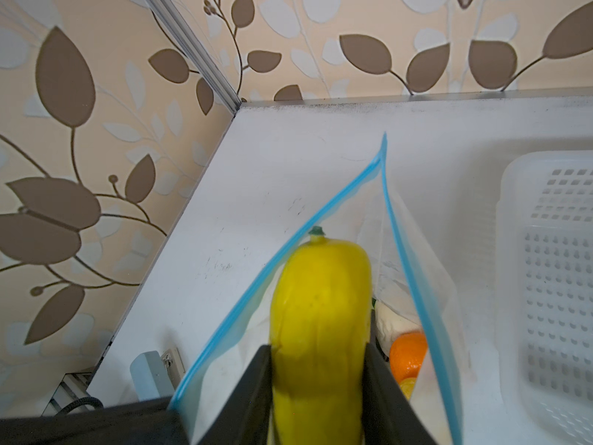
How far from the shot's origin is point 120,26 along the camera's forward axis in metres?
0.54

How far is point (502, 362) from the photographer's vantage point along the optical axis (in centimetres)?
20.5

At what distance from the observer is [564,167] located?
0.808 ft

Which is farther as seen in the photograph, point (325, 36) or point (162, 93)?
point (162, 93)

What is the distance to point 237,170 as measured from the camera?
24.52 inches

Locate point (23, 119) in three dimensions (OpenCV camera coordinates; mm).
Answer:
(-456, -163, 455)

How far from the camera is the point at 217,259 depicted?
53.3 cm

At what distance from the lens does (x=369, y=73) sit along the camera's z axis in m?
0.52

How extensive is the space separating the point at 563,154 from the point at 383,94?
374 millimetres

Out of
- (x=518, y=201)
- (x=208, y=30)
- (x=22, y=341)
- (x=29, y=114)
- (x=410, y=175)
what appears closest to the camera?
(x=518, y=201)

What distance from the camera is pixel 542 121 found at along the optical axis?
36.5cm

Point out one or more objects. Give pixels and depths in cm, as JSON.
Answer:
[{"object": "long yellow corn", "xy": [321, 293], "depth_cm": 8.0}]

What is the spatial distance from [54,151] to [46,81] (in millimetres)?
110

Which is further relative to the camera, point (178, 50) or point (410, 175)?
point (178, 50)

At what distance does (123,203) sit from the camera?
0.60m

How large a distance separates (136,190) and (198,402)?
632mm

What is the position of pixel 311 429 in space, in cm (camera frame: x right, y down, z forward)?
(0.5, 5.8, 7.6)

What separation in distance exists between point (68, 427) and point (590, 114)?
0.62 meters
